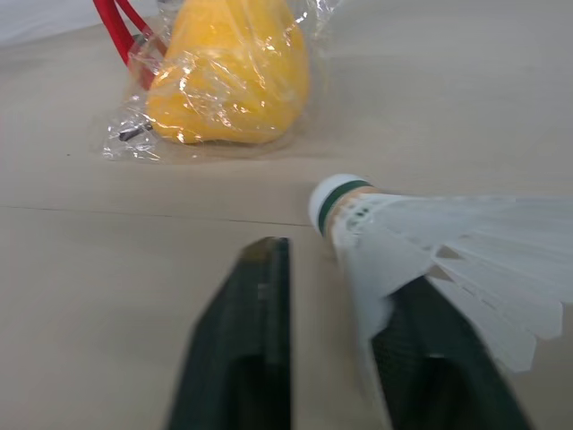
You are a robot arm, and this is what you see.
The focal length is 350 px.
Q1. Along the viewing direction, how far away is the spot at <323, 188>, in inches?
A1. Approximately 4.8 inches

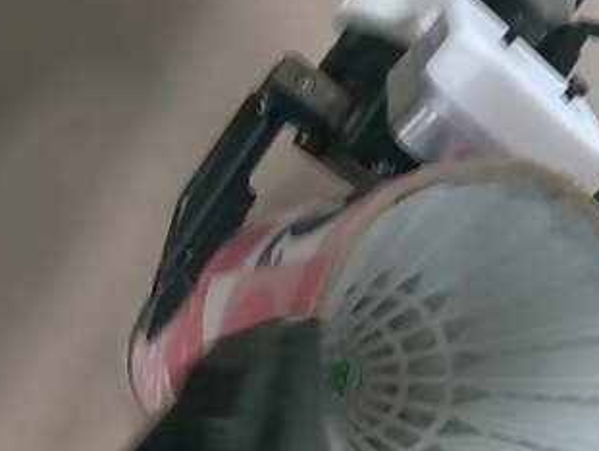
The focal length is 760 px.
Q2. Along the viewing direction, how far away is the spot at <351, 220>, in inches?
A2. Approximately 4.7 inches

